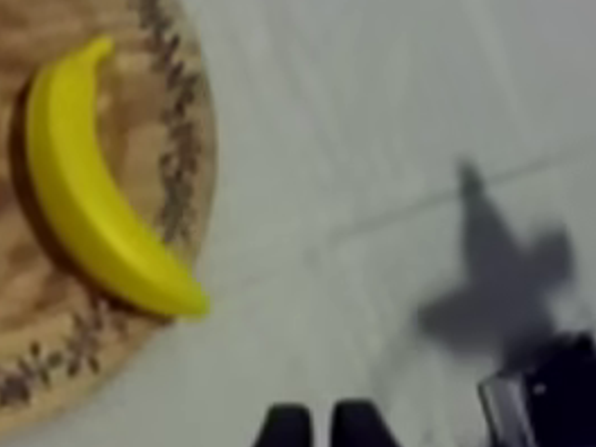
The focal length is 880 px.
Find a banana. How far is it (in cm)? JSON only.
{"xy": [111, 242], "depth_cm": 41.0}
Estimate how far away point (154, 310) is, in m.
0.43
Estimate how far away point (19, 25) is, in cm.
44.3
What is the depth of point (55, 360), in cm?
41.5
